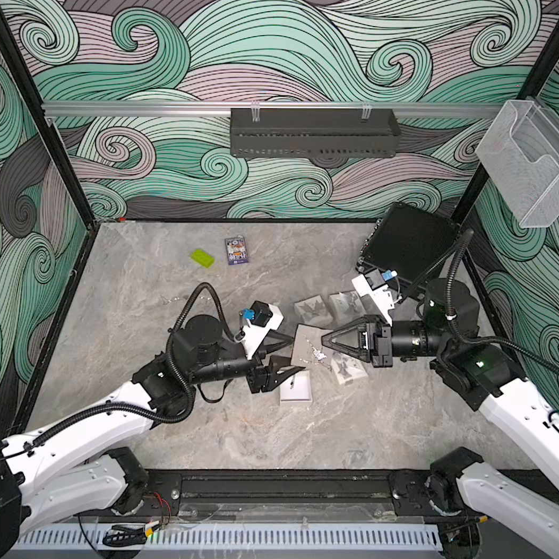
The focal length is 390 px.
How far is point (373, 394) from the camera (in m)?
0.879
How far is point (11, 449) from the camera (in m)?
0.435
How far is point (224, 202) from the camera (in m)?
1.223
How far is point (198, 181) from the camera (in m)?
1.176
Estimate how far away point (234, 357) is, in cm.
63.3
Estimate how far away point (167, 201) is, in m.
1.235
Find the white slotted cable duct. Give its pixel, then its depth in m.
(403, 536), 0.713 m
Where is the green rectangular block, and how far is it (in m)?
(199, 255), 1.125 m
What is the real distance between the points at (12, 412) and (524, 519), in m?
1.000
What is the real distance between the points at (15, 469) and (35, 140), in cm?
82.8
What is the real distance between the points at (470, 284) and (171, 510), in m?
0.931
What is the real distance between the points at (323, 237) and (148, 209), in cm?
56.3
